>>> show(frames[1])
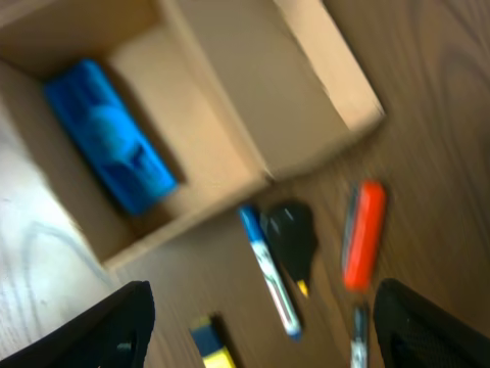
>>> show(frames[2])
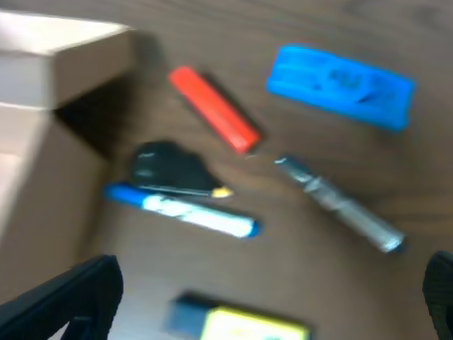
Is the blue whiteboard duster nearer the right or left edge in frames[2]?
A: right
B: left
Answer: A: right
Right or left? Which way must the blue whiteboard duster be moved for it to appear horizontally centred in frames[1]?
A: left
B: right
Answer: B: right
